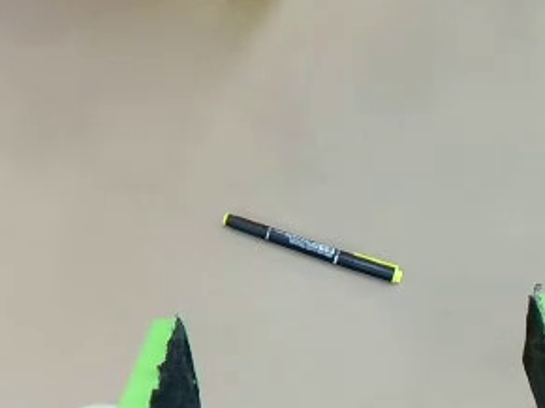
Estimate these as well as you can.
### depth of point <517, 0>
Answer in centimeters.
It's 55.6 centimeters away.

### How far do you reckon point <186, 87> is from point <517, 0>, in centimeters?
About 29.9 centimeters.

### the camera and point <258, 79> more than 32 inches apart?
No

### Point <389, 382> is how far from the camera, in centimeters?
It's roughly 46.0 centimeters from the lens.

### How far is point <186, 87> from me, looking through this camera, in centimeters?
It's roughly 53.7 centimeters from the lens.

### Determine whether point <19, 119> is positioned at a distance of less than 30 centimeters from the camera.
No

